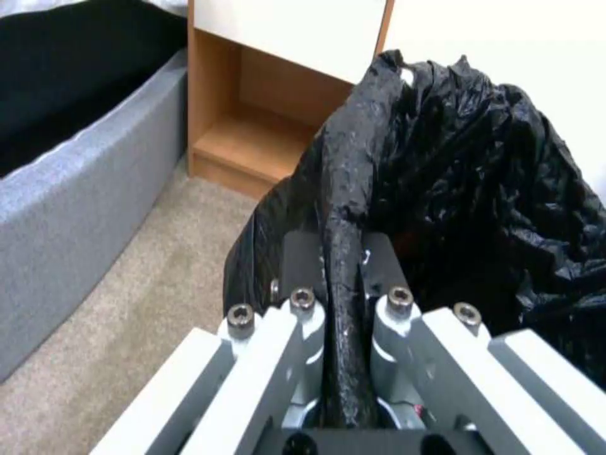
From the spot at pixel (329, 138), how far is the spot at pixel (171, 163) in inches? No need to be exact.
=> 27 inches
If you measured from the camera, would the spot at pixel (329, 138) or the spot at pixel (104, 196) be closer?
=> The spot at pixel (329, 138)
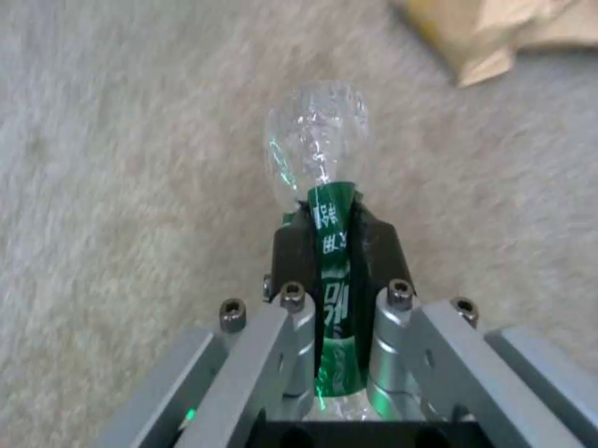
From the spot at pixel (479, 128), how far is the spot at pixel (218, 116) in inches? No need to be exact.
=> 8 inches
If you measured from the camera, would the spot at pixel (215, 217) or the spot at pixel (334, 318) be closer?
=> The spot at pixel (334, 318)
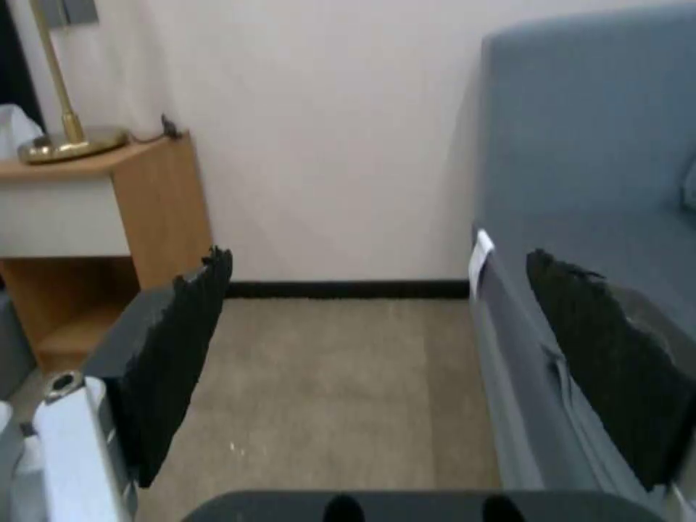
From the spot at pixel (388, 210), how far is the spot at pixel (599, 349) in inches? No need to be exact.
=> 38 inches
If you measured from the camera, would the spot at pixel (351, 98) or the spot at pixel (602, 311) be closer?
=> The spot at pixel (602, 311)
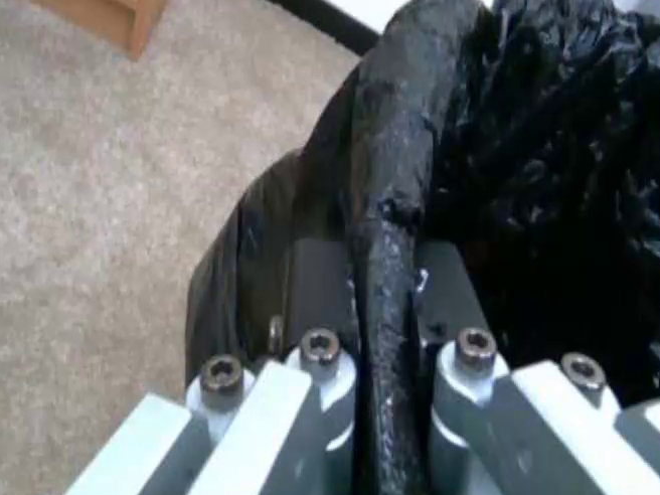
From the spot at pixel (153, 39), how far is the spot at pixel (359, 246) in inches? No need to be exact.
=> 27 inches
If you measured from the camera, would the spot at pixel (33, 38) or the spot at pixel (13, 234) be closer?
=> The spot at pixel (13, 234)
